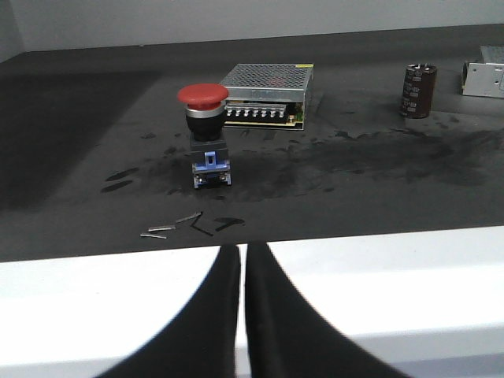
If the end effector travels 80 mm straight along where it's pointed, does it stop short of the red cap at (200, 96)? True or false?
True.

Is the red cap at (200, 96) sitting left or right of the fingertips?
Left.

